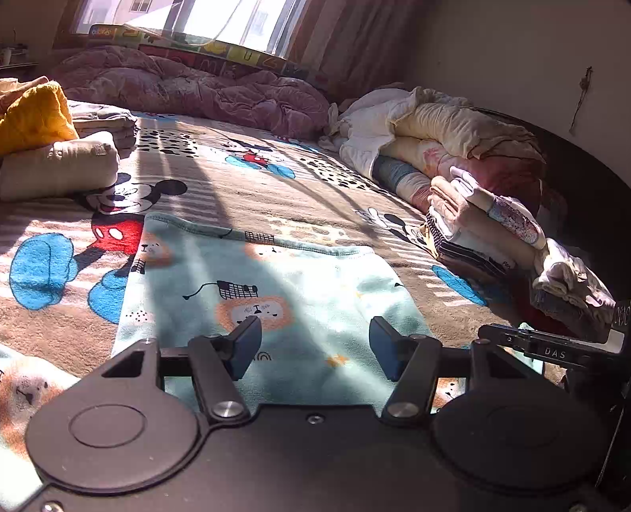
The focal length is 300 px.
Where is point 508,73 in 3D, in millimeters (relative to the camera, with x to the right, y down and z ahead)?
(1038, -981, 1110)

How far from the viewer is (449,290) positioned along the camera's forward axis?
46.3 centimetres

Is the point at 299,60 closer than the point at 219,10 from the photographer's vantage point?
No

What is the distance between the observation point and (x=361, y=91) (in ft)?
5.753

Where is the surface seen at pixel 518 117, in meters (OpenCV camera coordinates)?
(1.024, -0.701, 1.111)

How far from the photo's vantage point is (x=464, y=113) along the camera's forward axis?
0.788 meters

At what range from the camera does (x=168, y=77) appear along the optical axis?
1.143m

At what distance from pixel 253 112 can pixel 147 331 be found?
1380 millimetres

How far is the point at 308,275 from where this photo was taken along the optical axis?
1.107ft

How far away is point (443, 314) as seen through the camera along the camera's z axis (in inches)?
15.23

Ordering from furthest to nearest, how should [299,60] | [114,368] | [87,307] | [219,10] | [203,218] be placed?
[299,60], [219,10], [203,218], [87,307], [114,368]

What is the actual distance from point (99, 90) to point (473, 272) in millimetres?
1530

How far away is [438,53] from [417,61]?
0.618 feet

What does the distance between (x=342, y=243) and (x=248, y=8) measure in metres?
1.639

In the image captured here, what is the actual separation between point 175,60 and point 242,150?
1010mm

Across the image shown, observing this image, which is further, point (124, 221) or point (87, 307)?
point (124, 221)

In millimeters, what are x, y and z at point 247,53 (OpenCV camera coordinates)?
(-388, -1159, 1373)

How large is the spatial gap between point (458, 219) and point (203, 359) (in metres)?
0.525

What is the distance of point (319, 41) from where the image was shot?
149.0cm

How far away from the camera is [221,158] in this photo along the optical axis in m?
0.688

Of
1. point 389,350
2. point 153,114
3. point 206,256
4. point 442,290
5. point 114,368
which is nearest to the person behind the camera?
point 114,368

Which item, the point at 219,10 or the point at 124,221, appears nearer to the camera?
the point at 124,221

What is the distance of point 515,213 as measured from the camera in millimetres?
475
